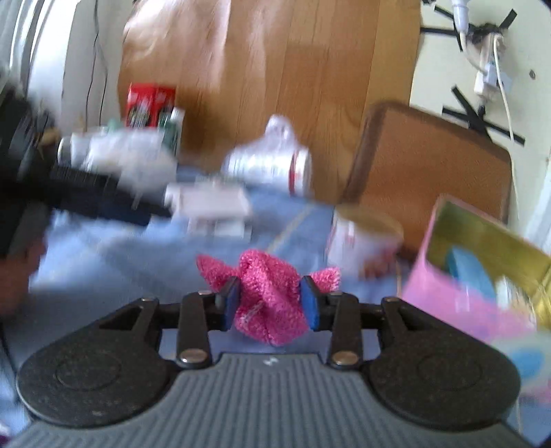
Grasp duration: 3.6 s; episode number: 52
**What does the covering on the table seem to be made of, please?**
It seems to be made of fabric.

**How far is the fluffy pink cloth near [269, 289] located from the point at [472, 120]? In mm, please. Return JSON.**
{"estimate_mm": 547}

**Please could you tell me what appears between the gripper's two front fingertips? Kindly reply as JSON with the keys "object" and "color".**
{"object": "crumpled soft item", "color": "pink"}

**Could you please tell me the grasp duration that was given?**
3.6 s

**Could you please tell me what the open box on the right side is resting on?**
The open box is resting on the blue-covered table.

